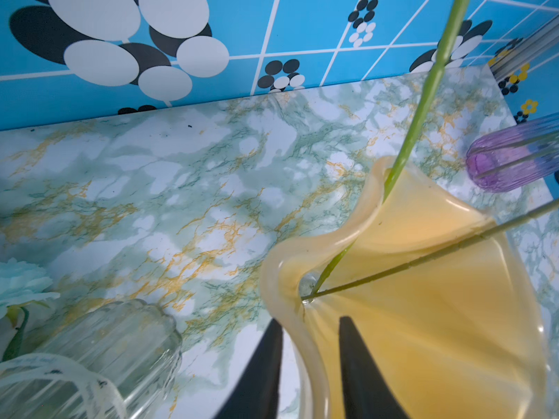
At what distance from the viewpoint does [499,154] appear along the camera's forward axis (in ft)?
1.192

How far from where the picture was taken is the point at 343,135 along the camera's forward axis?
1.212 ft

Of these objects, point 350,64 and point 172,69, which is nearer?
point 172,69

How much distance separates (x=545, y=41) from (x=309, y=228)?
64.8 centimetres

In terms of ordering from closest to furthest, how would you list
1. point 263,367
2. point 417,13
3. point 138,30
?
point 263,367
point 138,30
point 417,13

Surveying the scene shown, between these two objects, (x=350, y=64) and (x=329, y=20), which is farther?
(x=350, y=64)

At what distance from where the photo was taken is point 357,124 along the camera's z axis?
0.379 m

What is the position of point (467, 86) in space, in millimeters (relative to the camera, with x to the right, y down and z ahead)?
(416, -256, 463)

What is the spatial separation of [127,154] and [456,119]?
569 mm

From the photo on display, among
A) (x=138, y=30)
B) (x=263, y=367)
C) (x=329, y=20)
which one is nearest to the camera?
(x=263, y=367)

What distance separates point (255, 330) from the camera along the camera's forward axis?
0.954ft

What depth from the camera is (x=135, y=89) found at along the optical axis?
0.287 meters

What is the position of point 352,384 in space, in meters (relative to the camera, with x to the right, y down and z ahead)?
(0.021, 0.045, 0.066)

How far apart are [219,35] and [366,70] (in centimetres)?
25.2

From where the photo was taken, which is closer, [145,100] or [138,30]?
[138,30]

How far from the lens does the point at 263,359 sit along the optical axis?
74 millimetres

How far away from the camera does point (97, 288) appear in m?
0.267

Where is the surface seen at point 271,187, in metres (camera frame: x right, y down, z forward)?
(-0.009, -0.029, 0.327)

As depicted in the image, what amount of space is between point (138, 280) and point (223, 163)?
15.6 centimetres

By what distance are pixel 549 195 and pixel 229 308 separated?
0.700m

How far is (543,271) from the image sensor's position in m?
0.412

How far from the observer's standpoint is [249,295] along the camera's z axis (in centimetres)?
29.6

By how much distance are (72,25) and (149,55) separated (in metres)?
0.057
